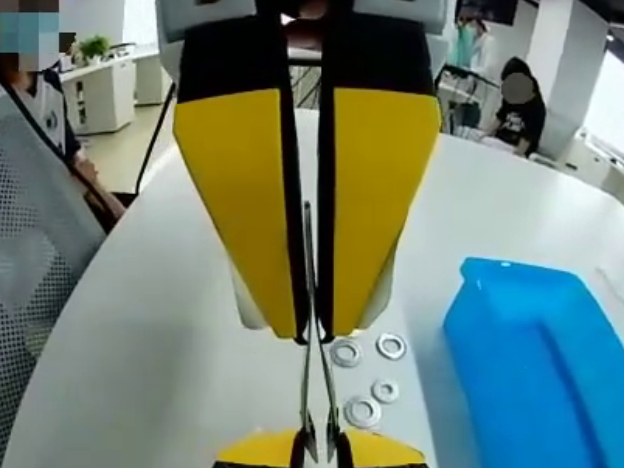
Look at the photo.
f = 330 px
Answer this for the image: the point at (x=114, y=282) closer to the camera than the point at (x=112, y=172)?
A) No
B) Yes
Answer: B)
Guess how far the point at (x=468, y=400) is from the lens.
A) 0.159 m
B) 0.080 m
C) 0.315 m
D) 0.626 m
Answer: A)
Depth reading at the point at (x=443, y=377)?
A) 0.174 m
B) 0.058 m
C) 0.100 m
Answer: A)
